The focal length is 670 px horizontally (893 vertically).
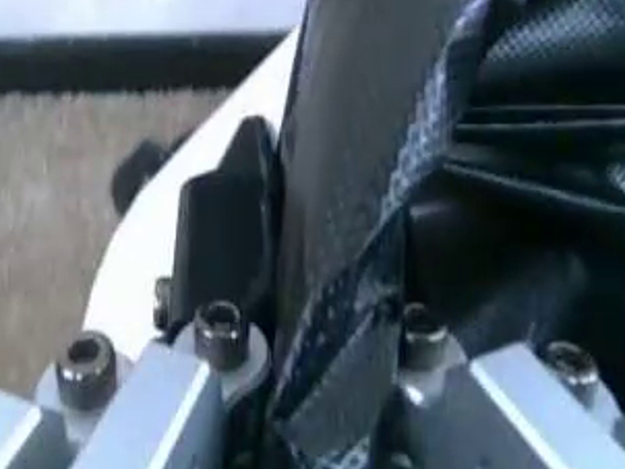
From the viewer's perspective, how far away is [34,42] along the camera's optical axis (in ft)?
1.690

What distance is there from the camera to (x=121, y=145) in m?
0.558

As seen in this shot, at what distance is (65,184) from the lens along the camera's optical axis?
1.737 feet

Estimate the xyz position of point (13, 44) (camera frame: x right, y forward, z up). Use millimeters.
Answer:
(-242, 510, 115)

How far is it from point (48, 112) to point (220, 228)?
48.2 centimetres

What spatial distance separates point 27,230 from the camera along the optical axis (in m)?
0.506

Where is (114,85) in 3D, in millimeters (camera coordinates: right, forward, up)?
(-173, 567, 98)

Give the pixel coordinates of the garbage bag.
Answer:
(537, 34)

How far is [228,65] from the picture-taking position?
1.933ft

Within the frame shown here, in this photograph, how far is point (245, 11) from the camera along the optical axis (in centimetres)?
56.4

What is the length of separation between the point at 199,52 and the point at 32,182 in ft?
0.544

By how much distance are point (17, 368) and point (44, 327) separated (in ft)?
0.097

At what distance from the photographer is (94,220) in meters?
0.526

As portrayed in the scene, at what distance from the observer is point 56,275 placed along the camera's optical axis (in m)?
0.500
